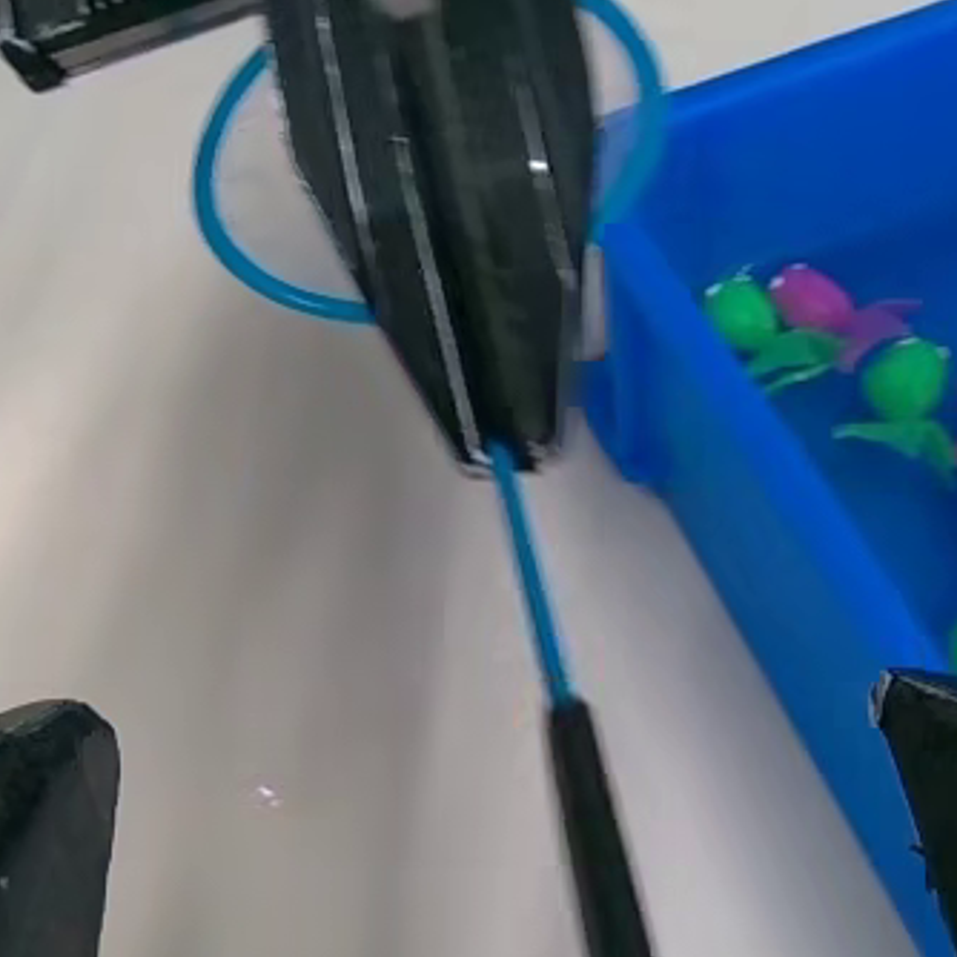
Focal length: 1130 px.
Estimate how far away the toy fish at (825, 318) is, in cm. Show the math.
Actual span ≈ 2.9 cm
Edge pixels: (774, 302), (889, 339)
Apparent span = √((889 - 774)² + (339 - 302)²) = 121 px
Depth = focal length · actual span / apparent span = 1130 · 2.9 / 121 = 27.1 cm
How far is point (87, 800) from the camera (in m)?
0.090
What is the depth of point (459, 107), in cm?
11.4
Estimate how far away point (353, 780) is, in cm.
26.4
